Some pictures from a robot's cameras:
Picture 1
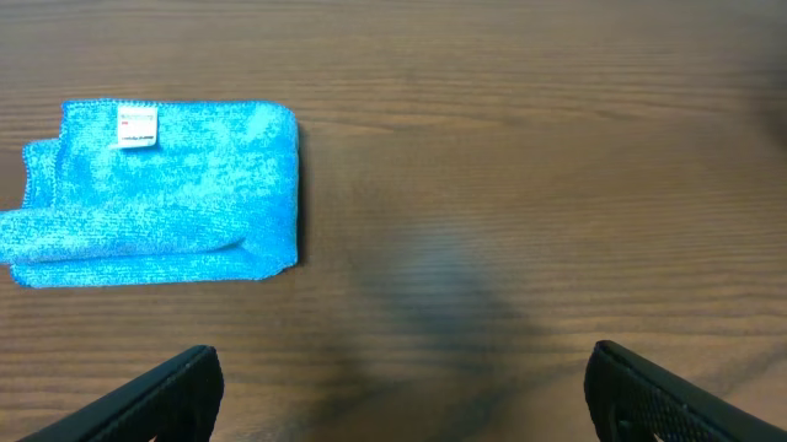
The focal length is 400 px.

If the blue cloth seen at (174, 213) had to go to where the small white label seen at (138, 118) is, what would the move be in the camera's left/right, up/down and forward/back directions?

4.2 cm left / 6.0 cm up / 3.5 cm forward

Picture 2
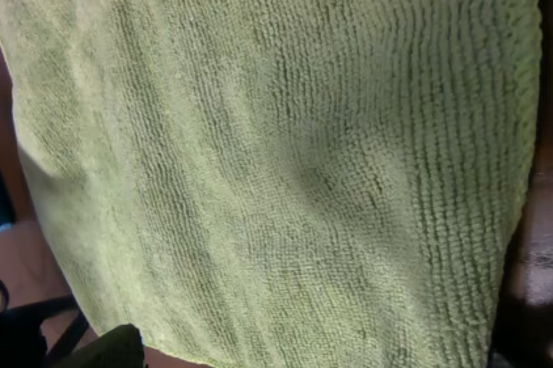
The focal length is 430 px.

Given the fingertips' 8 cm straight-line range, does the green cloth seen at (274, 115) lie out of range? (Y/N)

N

